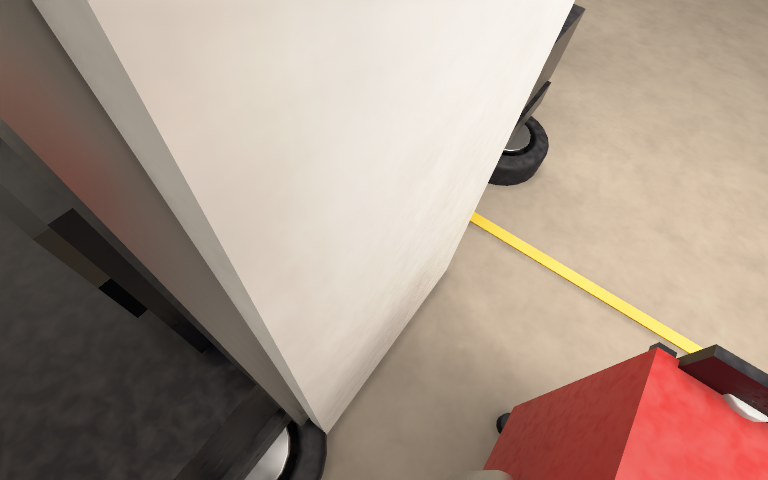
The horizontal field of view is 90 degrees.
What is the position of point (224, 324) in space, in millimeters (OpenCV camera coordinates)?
(-217, 115, 527)

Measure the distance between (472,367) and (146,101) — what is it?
6.137ft

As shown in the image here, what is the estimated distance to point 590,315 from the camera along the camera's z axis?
6.662ft

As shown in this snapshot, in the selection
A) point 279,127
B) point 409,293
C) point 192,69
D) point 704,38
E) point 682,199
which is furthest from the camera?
point 704,38

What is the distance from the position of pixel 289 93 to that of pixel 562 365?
6.566 feet

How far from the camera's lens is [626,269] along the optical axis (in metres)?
2.197

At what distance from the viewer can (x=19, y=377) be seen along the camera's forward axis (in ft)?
3.159

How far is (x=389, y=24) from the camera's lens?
310 millimetres

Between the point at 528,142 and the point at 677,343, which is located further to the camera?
the point at 528,142

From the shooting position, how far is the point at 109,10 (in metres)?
0.146

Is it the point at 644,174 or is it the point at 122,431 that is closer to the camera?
the point at 122,431

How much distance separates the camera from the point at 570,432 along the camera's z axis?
102.3 cm

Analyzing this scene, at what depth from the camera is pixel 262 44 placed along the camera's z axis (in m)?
0.215

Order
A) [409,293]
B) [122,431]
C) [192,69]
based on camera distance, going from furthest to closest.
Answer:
[409,293]
[122,431]
[192,69]

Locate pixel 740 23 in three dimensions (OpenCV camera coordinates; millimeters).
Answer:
(3486, -2117, 3784)

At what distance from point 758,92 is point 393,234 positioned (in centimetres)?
415.2

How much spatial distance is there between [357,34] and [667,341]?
7.726 ft

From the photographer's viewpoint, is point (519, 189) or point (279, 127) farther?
point (519, 189)

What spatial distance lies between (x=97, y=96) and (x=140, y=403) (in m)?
0.988

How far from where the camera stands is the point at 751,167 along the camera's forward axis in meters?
2.722

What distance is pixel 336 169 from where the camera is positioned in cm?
37.2

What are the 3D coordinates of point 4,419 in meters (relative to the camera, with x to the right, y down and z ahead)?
(-0.896, 0.424, 0.914)

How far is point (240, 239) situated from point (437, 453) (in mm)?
1652
